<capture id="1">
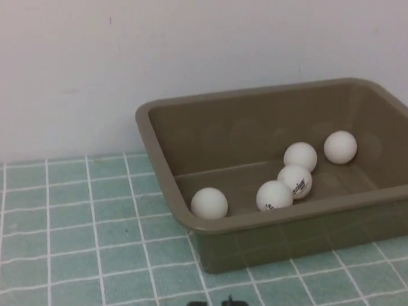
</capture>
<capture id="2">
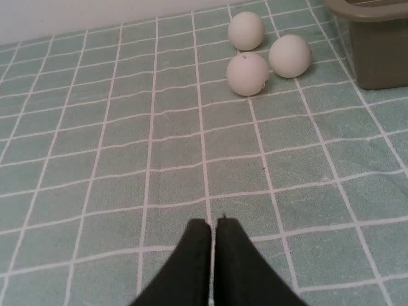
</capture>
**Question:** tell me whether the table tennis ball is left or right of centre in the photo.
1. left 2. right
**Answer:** 2

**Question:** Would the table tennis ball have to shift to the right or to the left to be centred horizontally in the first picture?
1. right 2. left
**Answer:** 2

